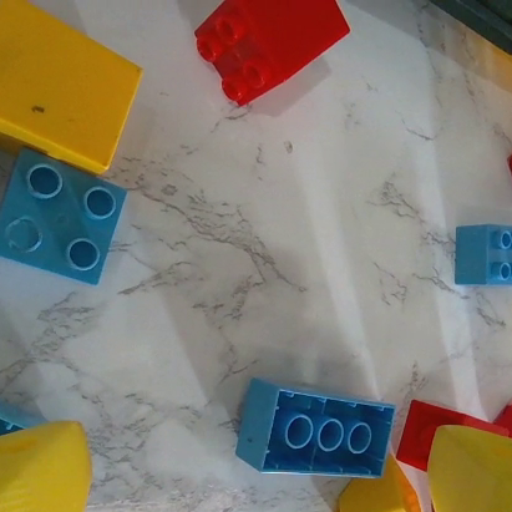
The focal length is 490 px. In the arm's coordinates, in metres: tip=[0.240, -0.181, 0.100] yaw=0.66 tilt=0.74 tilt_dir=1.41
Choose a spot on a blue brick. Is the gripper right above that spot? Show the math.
Blue brick: at (314, 430)
Going straight down, the gripper lands at: (120, 372)
Gap right in the picture ≈ 0.070 m
Gap up in the picture ≈ -0.025 m
Picture right, in the arm's axes = (cos(yaw), sin(yaw)) = (cos(0.66), sin(0.66)) = (0.790, 0.613)
Picture up, in the arm's axes = (-sin(yaw), cos(yaw)) = (-0.613, 0.790)
Move = gap right × picture right + gap up × picture up = 0.070 × (0.790, 0.613) + (-0.025) × (-0.613, 0.790) = (0.071, 0.023) m
Goal = tip + move = (0.240, -0.181) + (0.071, 0.023) = (0.311, -0.158) m
Length of the move = √(0.071² + 0.023²) = 0.075 m
Lined up (within 0.02 m)? 0.075 ≥ 0.02, so no
